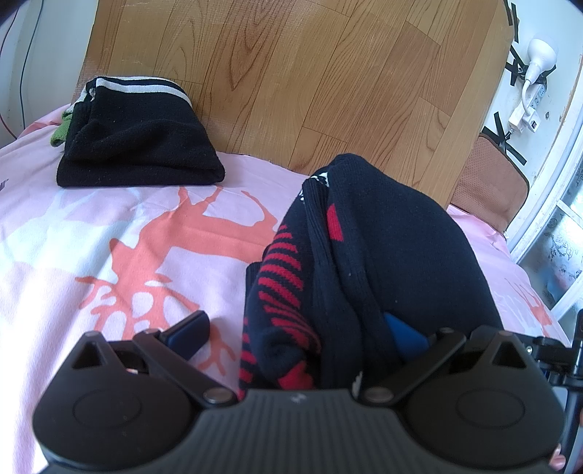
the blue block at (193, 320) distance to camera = blue block not found
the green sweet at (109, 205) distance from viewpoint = not in this picture
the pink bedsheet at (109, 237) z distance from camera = 16.6 centimetres
